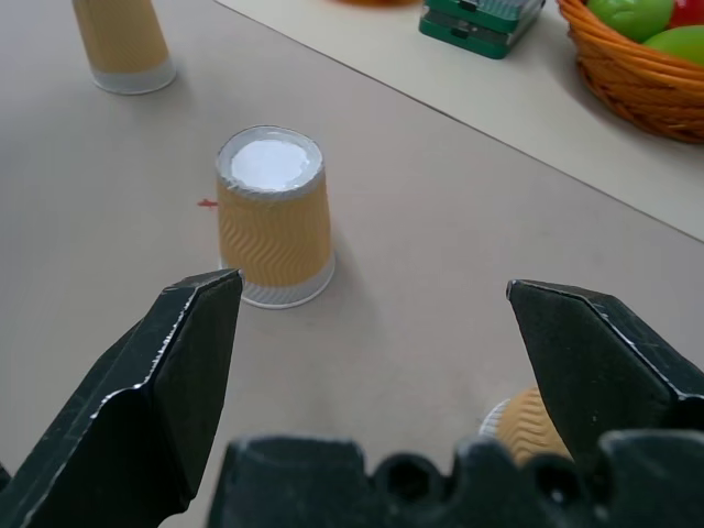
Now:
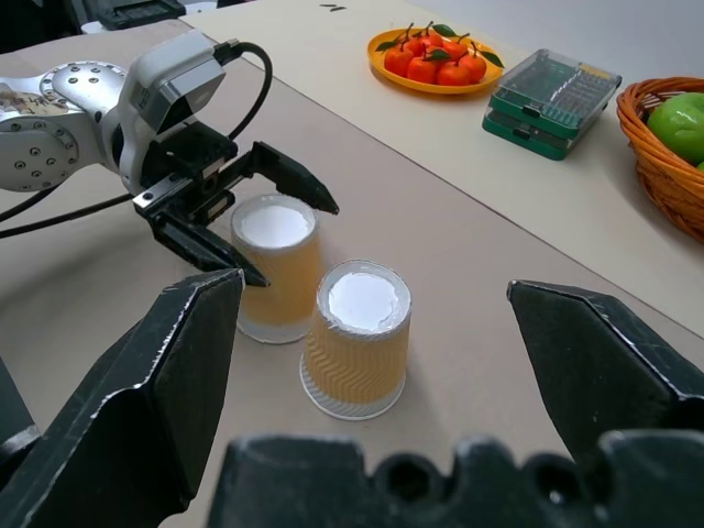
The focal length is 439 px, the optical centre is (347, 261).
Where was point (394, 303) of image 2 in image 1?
[305, 165]
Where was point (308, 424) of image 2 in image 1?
hidden
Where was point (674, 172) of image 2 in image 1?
[612, 48]
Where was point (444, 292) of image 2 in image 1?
[378, 183]
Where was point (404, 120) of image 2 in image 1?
[336, 26]
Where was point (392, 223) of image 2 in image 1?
[322, 122]
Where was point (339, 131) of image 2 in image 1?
[265, 38]
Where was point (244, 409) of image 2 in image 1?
hidden
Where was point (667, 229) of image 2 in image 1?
[608, 117]
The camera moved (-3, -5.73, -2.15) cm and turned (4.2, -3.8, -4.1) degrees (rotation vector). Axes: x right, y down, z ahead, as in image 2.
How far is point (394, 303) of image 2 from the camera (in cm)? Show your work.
In image 1: (305, 165)
Lens distortion: small
Corrected for the turn = (305, 165) rotated by (-4.2, 3.8, 4.1) degrees = (340, 197)
Shift in y = 197 - 303 = -106 px
Pixels from centre = 197 - 261 = -64 px
Depth = (focal length * move down - pixels from centre * move ahead) / shift = (439 * (-5.73) - (-64) * (-2.15)) / (-106) = (-2515.47 - 137.6) / (-106) = -2653.07 / (-106) = 25.0 cm
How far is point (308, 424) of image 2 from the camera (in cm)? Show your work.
In image 1: hidden, so can't triangulate
Depth: about 27.4 cm
